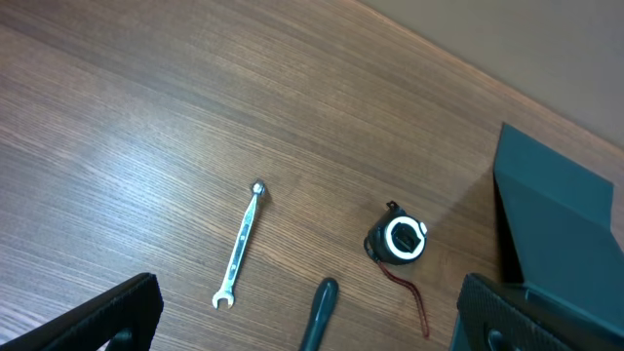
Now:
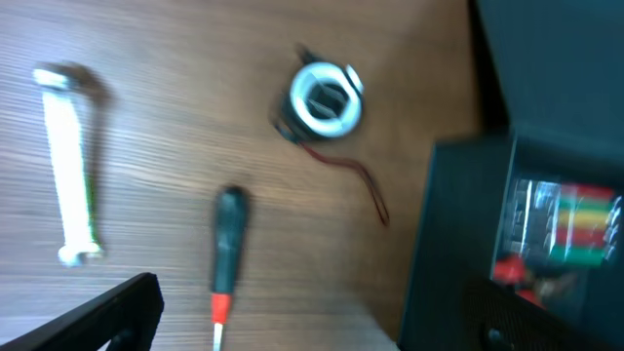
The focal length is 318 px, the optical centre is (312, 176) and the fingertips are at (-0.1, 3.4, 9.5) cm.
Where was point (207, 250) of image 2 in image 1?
[300, 321]
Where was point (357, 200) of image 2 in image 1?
[408, 313]
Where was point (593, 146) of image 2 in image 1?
[583, 312]
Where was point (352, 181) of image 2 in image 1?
[407, 299]
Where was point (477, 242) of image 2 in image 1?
out of view
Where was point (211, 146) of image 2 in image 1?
[321, 249]
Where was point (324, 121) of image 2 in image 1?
[403, 252]
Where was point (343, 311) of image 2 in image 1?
out of view
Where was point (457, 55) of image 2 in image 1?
[486, 228]
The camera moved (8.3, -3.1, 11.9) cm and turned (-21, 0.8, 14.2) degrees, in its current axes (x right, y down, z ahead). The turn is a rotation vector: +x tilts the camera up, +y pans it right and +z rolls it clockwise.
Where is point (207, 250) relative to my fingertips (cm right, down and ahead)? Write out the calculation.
In image 1: (300, 321)
Lens distortion: small
Corrected for the turn = (300, 321) rotated by (21, -0.8, -14.2) degrees = (316, 196)
Shift in x = 316 - 207 = 109 px
Pixels from centre = 316 - 312 = 4 px
Depth = (focal length · move right - pixels from centre · move ahead) / shift = (318 · 8.3 - 4 · 11.9) / 109 = (2639.4 - 47.6) / 109 = 2591.8 / 109 = 23.8 cm
Right of the camera = (x - centre x) · depth / focal length = (207 - 312) · 23.8 / 318 = -7.9 cm
Down from the camera = (y - centre y) · depth / focal length = (250 - 176) · 23.8 / 318 = 5.5 cm
From the fingertips = (right, down, depth) - fingertips = (-7.9, 5.5, 23.8) - (-0.1, 3.4, 9.5) = (-7.8, 2.1, 14.3) cm
Between the fingers? no
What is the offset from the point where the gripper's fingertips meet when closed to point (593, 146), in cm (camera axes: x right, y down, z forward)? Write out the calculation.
In image 1: (583, 312)
Lens distortion: small, but there's too little parallax to triangulate reliably
Depth by eye ≈ 21.0 cm
Right of the camera ≈ 18.9 cm
Down from the camera ≈ -2.0 cm
From the fingertips = (right, down, depth) - fingertips = (18.9, -2.0, 21.0) - (-0.1, 3.4, 9.5) = (19.0, -5.4, 11.5) cm
Between the fingers? no
